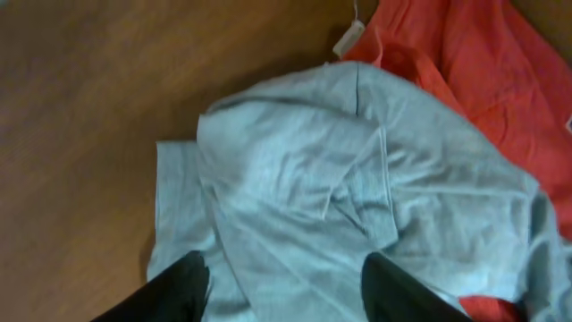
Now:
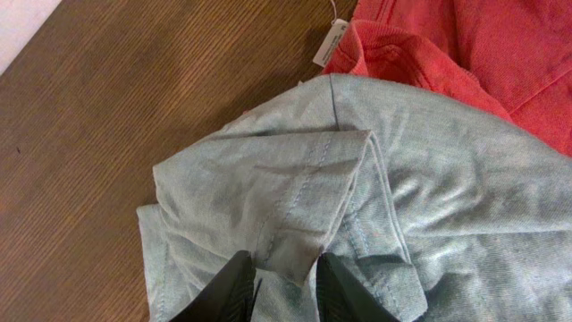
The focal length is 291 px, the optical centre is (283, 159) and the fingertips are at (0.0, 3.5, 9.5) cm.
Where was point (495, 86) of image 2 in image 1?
[462, 98]
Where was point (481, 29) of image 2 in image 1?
[459, 57]
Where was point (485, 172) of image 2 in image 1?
[449, 152]
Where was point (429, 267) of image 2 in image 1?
[402, 213]
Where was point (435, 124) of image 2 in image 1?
[423, 114]
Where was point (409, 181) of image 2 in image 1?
[400, 151]
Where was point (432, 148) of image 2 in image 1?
[417, 130]
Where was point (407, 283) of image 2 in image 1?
[385, 223]
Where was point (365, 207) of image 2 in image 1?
[366, 162]
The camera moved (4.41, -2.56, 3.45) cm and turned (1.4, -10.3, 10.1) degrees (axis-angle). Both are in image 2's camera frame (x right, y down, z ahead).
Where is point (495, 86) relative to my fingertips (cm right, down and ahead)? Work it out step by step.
Match in image 1: (462, 98)
Lens distortion: small
With the camera's turn undone = (462, 98) rotated by (-1.4, 10.3, -10.1) degrees = (526, 58)
Disparity in x = 526 - 495 = 31 px
Pixels from centre = 526 - 283 = 243 px
Depth = (focal length * move right - pixels from centre * move ahead) / disparity = (291 * 4.41 - 243 * 3.45) / 31 = (1283.31 - 838.35) / 31 = 444.96 / 31 = 14.4 cm
Right of the camera: about 10.7 cm
Down from the camera: about -3.7 cm
From the fingertips = (right, down, depth) - fingertips = (10.7, -3.7, 14.4) - (0.0, 3.5, 9.5) = (10.7, -7.2, 4.9) cm
Between the fingers? no
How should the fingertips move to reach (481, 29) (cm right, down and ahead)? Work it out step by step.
Match in image 1: (459, 57)
Lens distortion: small
With the camera's turn undone = (459, 57) rotated by (-1.4, 10.3, -10.1) degrees = (513, 14)
Disparity in x = 513 - 481 = 32 px
Pixels from centre = 513 - 283 = 230 px
Depth = (focal length * move right - pixels from centre * move ahead) / disparity = (291 * 4.41 - 230 * 3.45) / 32 = (1283.31 - 793.5) / 32 = 489.81 / 32 = 15.3 cm
Right of the camera: about 10.6 cm
Down from the camera: about -6.9 cm
From the fingertips = (right, down, depth) - fingertips = (10.6, -6.9, 15.3) - (0.0, 3.5, 9.5) = (10.6, -10.4, 5.8) cm
Between the fingers? no
